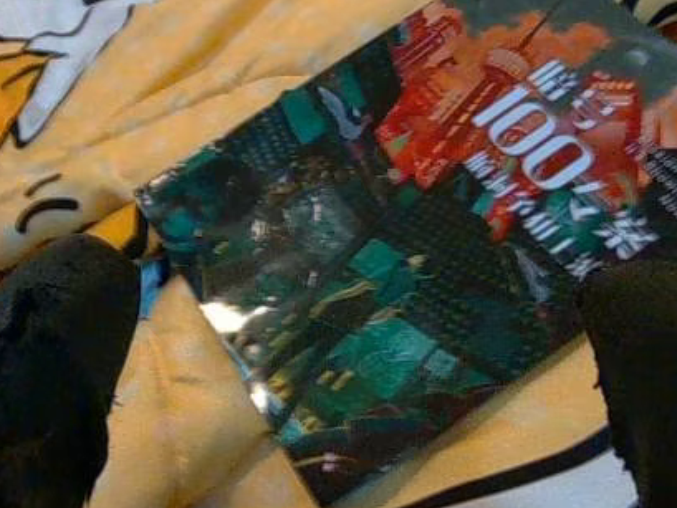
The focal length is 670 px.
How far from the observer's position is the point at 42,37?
1.515 ft

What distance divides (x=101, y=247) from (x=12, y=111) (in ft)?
1.234

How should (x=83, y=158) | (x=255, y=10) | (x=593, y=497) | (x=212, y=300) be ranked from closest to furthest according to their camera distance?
(x=593, y=497)
(x=212, y=300)
(x=83, y=158)
(x=255, y=10)

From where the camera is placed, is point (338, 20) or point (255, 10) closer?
point (338, 20)

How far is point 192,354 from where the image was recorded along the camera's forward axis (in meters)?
0.233

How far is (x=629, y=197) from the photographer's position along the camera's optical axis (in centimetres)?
23.4

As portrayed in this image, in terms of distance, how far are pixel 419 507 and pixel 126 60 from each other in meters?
0.307

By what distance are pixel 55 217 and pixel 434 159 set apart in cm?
16.1

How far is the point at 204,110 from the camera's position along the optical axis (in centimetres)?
29.1

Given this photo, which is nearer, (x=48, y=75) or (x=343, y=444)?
(x=343, y=444)

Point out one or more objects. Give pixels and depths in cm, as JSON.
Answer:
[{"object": "cover", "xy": [472, 224], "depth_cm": 23.8}]

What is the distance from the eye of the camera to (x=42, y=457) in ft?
0.233

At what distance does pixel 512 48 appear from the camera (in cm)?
26.7

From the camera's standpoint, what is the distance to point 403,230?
0.241m

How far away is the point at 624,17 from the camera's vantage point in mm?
264

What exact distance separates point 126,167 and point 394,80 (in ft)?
0.390

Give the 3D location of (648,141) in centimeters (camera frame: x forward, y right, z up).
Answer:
(24.2, 11.0, 4.0)

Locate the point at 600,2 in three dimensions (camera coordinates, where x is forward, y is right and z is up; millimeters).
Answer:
(269, 105, 101)
